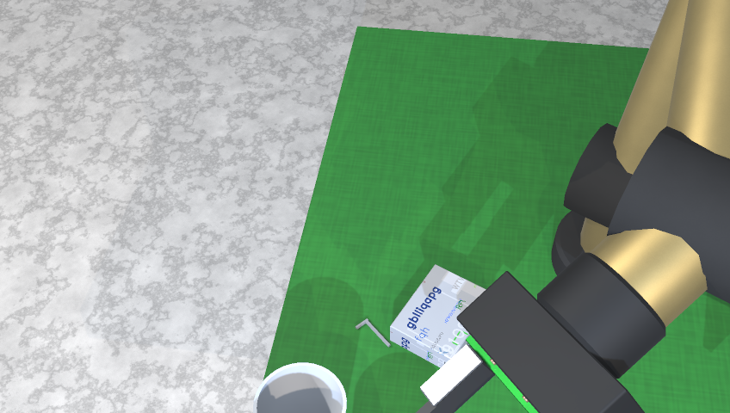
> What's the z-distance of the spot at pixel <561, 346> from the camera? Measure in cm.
That's 49.5 centimetres.
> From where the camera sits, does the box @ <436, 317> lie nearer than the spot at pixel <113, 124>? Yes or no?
Yes.
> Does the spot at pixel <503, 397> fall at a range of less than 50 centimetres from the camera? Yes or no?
No.
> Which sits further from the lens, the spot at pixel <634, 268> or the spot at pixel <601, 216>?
The spot at pixel <601, 216>, I'd say.
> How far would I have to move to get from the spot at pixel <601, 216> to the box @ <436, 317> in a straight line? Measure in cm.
I get 17.7 centimetres.
